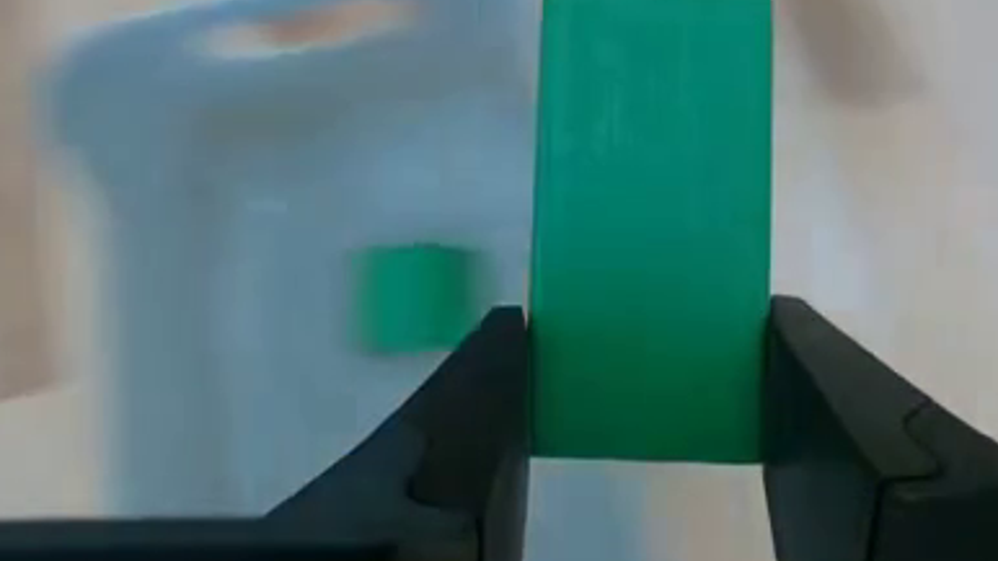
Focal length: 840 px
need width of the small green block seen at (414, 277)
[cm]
~3.7 cm

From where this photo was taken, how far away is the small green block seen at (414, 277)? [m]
~0.244 m

